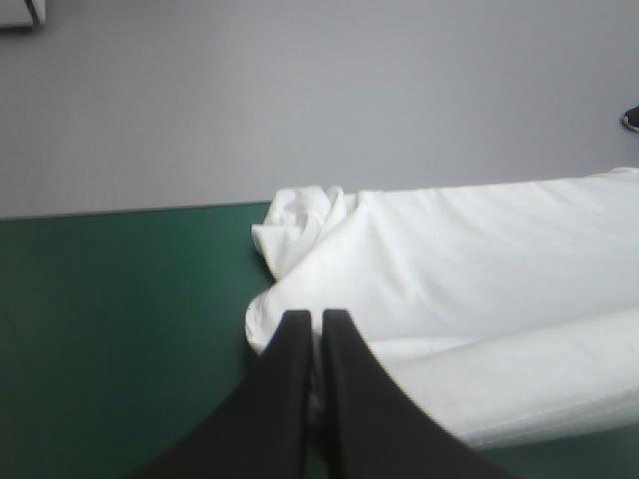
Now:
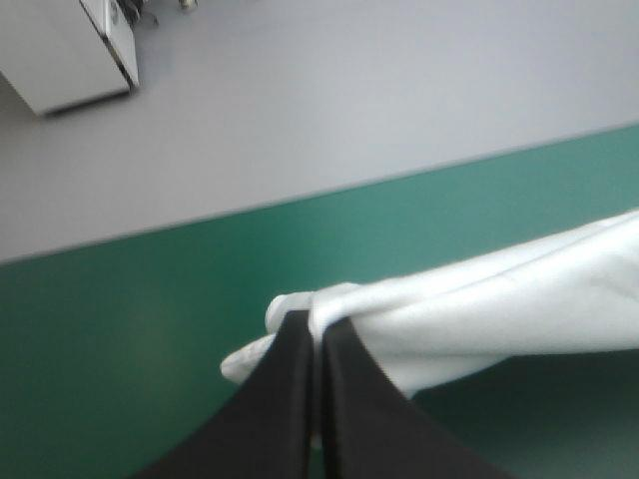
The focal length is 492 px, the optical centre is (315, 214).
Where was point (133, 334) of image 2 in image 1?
[63, 330]
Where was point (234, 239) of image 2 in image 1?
[183, 238]
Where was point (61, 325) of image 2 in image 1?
out of view
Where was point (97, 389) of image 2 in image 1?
[18, 389]
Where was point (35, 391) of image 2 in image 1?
out of view
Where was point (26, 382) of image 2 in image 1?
out of view
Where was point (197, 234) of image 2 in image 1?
[141, 226]
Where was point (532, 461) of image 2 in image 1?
out of view
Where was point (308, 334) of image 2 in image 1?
on the gripper
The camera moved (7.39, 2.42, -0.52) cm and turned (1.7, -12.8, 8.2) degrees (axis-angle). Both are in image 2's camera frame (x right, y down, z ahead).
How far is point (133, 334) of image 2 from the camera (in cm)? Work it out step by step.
Same point in image 1: (63, 330)
Lens distortion: small
Corrected for the turn = (63, 330) rotated by (-1.7, 12.8, -8.2) degrees = (206, 361)
Disparity in x = 206 - 133 = 73 px
Pixels from centre = 206 - 315 = -109 px
Depth = (focal length * move right - pixels from centre * move ahead) / disparity = (492 * 7.39 - (-109) * (-0.52)) / 73 = (3635.88 - 56.68) / 73 = 3579.2 / 73 = 49.0 cm
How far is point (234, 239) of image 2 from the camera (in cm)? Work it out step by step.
Same point in image 1: (183, 238)
Lens distortion: small
Corrected for the turn = (183, 238) rotated by (-1.7, 12.8, -8.2) degrees = (301, 262)
Disparity in x = 301 - 234 = 67 px
Pixels from centre = 301 - 315 = -14 px
Depth = (focal length * move right - pixels from centre * move ahead) / disparity = (492 * 7.39 - (-14) * (-0.52)) / 67 = (3635.88 - 7.28) / 67 = 3628.6 / 67 = 54.2 cm
